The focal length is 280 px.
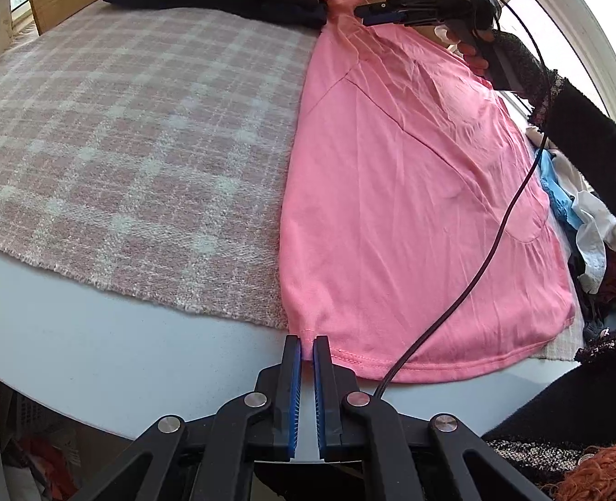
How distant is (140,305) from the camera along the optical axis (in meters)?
0.12

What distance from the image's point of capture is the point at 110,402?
3.67 inches

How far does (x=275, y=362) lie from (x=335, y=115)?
18.5cm

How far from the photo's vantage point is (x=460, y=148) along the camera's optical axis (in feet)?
0.84

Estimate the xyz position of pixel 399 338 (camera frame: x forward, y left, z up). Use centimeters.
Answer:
(15.9, -5.5, -5.3)

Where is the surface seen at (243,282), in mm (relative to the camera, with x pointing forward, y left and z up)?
(140, 32, -16)

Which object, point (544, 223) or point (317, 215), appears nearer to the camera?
point (317, 215)

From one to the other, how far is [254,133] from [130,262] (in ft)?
0.37

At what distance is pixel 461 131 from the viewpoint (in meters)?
0.28

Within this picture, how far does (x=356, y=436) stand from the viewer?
0.06 meters

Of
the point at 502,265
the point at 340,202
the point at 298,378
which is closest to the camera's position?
the point at 298,378

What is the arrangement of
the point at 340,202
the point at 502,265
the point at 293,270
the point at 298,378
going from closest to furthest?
the point at 298,378 → the point at 293,270 → the point at 340,202 → the point at 502,265

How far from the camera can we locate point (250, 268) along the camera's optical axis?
0.470ft

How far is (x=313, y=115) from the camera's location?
0.651 feet

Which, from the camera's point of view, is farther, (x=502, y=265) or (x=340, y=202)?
(x=502, y=265)

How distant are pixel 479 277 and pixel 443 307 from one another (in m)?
0.06

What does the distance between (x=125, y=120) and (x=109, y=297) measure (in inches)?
4.60

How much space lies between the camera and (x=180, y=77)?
6.77 inches

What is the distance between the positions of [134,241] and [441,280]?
19.8cm

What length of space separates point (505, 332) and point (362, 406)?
0.21 m

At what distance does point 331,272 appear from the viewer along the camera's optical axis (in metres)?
0.16

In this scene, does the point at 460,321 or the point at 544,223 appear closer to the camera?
the point at 460,321

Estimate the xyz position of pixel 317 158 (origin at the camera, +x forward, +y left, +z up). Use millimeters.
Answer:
(182, -6, 62)
